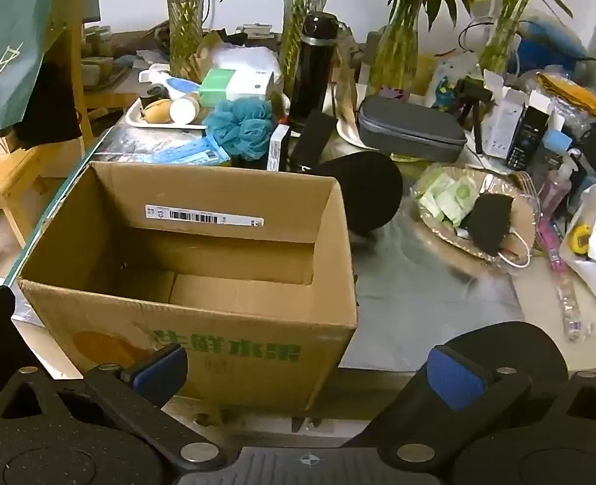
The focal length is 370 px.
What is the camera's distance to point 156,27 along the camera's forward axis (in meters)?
1.092

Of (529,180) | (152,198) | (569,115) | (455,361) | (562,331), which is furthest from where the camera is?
(569,115)

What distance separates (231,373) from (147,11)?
137.2 centimetres

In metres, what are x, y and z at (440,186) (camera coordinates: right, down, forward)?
(0.245, -0.098, 0.599)

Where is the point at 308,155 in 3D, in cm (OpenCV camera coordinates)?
(1.6, -14.0, 58.3)

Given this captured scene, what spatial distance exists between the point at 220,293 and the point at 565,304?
51.8 cm

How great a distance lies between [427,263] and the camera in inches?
20.75

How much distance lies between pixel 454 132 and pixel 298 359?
1.857 feet

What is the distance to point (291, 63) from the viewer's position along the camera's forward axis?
738 mm

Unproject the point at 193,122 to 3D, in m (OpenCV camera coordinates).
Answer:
(-0.207, -0.239, 0.688)

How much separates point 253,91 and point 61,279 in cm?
49.6

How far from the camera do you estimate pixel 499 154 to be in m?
0.717

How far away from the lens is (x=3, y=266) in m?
0.927

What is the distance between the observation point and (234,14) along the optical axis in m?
1.141

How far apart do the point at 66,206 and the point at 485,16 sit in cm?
134.4

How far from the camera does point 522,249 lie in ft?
1.713

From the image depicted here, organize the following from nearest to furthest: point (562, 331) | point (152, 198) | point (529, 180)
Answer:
point (152, 198) < point (562, 331) < point (529, 180)

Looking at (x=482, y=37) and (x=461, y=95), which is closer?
(x=461, y=95)

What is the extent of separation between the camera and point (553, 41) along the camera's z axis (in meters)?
0.880

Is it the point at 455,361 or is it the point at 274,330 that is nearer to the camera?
the point at 455,361

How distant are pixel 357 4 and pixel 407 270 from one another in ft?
3.325

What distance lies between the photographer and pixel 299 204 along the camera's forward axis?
37.2cm

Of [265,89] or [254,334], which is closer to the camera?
[254,334]
